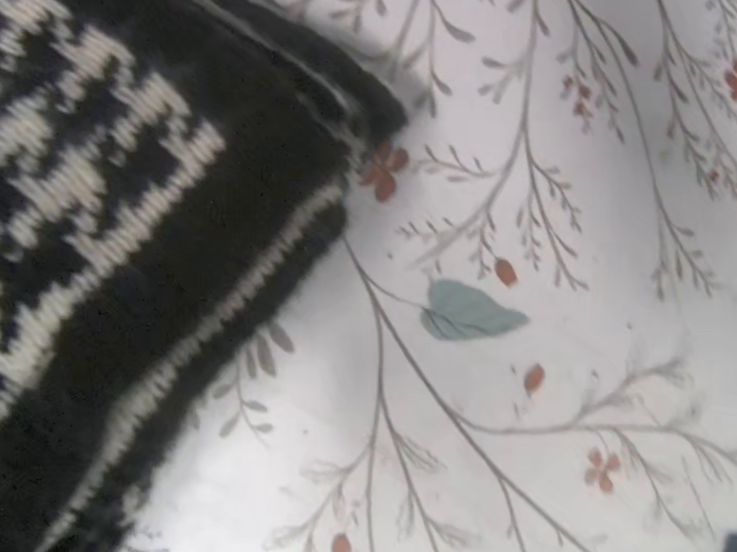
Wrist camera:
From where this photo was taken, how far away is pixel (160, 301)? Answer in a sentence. The image puts pixel (160, 301) at a depth of 130 millimetres.
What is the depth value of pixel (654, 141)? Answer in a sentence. Along the camera's viewing axis, pixel (654, 141) is 199 millimetres out.
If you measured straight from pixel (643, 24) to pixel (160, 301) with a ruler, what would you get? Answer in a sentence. The real-world distance between pixel (643, 24) and pixel (160, 301) is approximately 171 millimetres.
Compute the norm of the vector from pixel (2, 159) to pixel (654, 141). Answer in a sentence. distance from pixel (2, 159) to pixel (654, 141) is roughly 181 millimetres
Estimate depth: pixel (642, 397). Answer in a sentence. Pixel (642, 397) appears at a camera distance of 198 millimetres.
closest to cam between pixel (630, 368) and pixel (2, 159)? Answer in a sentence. Comparing pixel (630, 368) and pixel (2, 159), the smaller distance from the camera belongs to pixel (2, 159).
